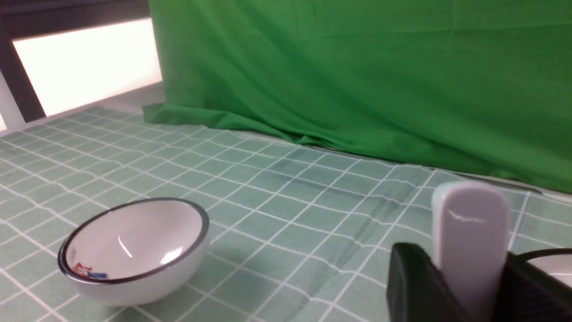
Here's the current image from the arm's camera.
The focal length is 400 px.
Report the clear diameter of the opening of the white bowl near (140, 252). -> approximately 10.3 cm
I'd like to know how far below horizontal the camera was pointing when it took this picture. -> approximately 25 degrees
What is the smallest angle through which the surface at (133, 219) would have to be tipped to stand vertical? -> approximately 39 degrees
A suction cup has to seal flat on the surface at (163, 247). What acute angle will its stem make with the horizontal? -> approximately 60 degrees
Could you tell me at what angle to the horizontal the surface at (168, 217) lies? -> approximately 53 degrees
